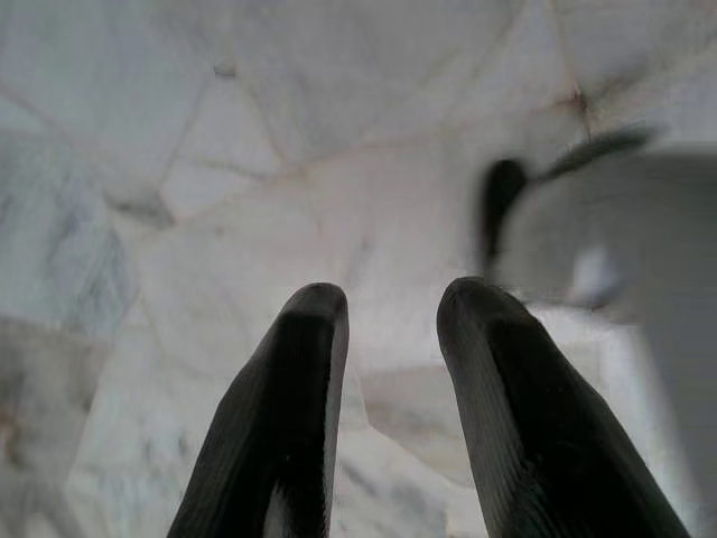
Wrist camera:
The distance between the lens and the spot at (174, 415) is 80.3 centimetres.
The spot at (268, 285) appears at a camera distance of 70.1 centimetres.
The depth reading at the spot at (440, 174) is 62.8 centimetres.
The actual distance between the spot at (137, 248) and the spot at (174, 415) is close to 30.2 centimetres.
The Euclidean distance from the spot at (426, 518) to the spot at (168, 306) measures 54.3 centimetres.
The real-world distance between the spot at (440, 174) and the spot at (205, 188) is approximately 34.6 centimetres.
